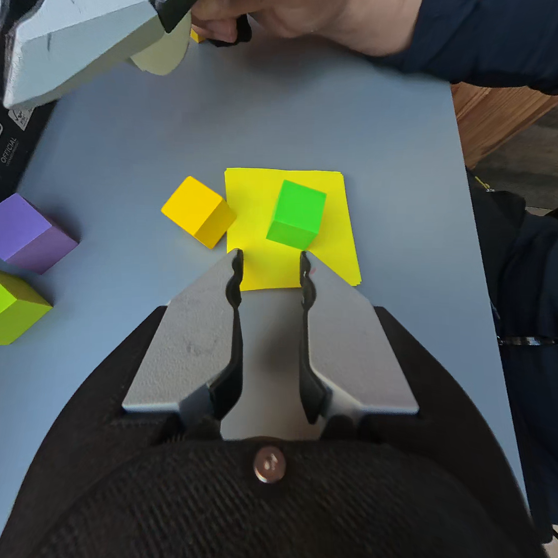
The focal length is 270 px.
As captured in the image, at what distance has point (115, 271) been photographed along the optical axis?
15.0cm

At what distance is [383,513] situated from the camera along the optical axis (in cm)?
4.5

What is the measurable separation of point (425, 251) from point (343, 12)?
0.16 m

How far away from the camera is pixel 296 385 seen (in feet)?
0.50

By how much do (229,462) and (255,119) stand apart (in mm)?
205

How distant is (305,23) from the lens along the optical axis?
0.16 meters

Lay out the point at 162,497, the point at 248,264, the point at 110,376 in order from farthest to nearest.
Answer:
the point at 248,264 > the point at 110,376 > the point at 162,497

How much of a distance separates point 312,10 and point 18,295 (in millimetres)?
215

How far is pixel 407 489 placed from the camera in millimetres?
47

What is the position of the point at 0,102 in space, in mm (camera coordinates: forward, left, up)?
(131, 142, 89)

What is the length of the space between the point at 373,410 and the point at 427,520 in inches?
0.83

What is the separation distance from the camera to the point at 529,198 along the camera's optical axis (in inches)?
50.36

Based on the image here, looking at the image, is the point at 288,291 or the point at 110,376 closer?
the point at 110,376

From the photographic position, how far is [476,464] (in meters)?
0.06

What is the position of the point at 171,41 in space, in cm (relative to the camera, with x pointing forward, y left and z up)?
(11.8, 4.9, 10.6)

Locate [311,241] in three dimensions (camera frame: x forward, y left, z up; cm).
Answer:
(15.0, -1.8, 2.1)

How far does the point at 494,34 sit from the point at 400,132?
0.304ft

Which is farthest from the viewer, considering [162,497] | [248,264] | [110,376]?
[248,264]

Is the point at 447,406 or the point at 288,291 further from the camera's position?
the point at 288,291

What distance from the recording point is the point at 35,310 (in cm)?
13.0

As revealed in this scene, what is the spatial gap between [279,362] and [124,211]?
12.9 cm

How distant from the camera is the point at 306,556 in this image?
4.0cm
